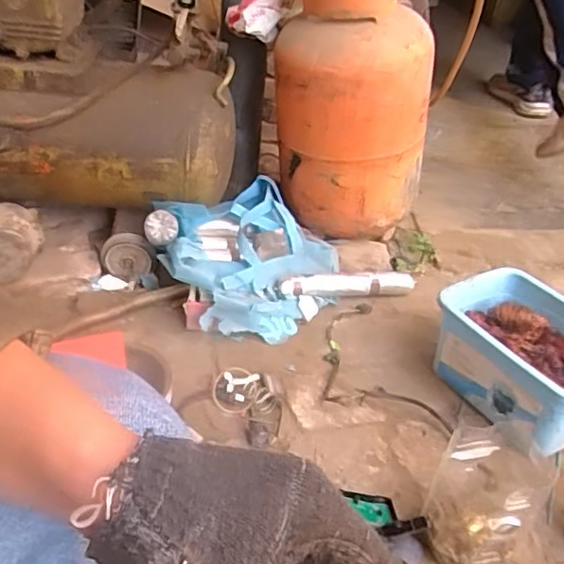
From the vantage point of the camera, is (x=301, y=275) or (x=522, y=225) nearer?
(x=301, y=275)

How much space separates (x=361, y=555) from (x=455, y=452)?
531 mm

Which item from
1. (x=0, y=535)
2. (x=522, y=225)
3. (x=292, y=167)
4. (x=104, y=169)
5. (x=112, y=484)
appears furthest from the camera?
(x=522, y=225)

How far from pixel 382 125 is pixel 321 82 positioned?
0.143 metres

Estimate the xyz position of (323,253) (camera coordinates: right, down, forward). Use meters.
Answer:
(0.080, -0.060, 1.153)

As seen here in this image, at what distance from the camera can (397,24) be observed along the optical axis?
0.999 m

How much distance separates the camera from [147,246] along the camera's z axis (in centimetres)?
113.7

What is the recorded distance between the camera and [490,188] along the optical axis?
1510 millimetres

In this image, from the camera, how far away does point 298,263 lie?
1.132m

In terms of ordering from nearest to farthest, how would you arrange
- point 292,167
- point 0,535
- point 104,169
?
1. point 0,535
2. point 104,169
3. point 292,167

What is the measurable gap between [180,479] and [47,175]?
3.165ft

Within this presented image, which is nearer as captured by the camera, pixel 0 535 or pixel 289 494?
pixel 289 494

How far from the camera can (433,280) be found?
1.204 m

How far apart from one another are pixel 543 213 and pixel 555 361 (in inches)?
25.23

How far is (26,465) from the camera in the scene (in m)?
0.238

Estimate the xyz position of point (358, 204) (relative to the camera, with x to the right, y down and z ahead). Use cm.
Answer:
(15.2, -15.8, 116.8)

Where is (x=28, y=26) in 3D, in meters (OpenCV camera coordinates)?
(-0.441, -0.447, 0.936)

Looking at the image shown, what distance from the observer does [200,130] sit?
1038 millimetres

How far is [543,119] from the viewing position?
1.597 m

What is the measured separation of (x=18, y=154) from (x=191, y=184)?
327 mm

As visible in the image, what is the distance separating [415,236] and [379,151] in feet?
0.904

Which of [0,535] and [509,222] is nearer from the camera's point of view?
[0,535]

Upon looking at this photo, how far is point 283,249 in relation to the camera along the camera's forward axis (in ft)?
3.745
